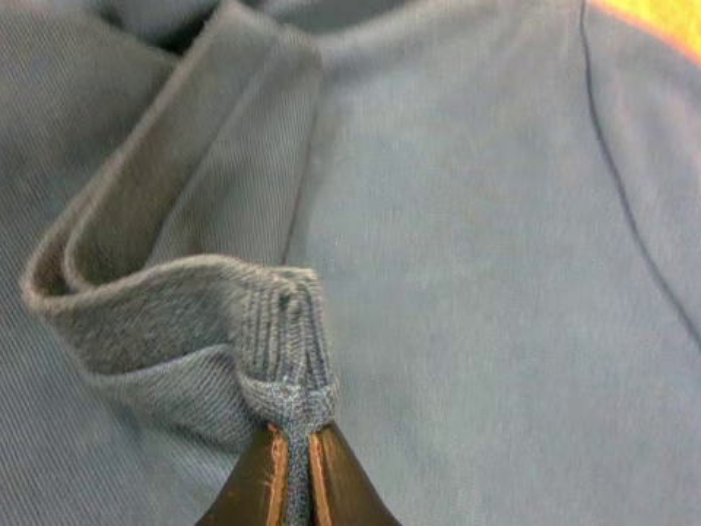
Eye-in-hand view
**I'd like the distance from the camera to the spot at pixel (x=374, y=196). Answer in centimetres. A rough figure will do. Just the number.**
16

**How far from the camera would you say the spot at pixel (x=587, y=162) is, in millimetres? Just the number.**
196

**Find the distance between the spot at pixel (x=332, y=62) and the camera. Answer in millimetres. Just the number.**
170

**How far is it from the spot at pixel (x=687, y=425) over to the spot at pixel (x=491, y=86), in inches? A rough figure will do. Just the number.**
6

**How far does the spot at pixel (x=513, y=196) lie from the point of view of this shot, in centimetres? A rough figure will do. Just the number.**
18

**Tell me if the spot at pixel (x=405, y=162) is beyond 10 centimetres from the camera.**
Yes

